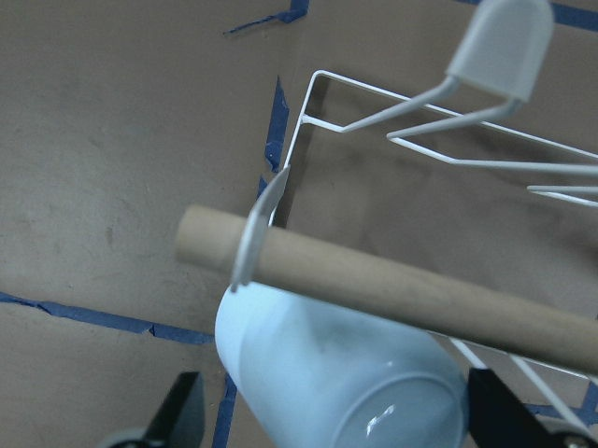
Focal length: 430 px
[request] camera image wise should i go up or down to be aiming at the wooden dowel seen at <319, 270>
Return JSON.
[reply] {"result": "up"}
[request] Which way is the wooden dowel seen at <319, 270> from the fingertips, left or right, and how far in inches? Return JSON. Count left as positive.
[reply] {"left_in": 0.3}
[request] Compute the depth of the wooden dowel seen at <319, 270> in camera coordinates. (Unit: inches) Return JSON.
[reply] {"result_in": 3.6}
